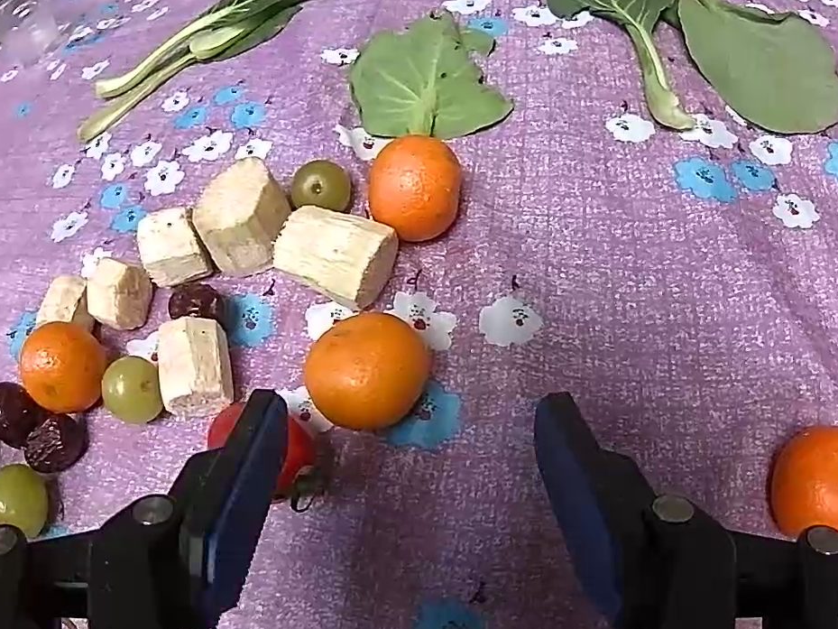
Which has the narrower real-world width, the orange located at 365,373 or the green grape located at 130,381?
green grape
Which horizontal direction in the frame leads the green grape located at 130,381 to the orange located at 365,373?
right
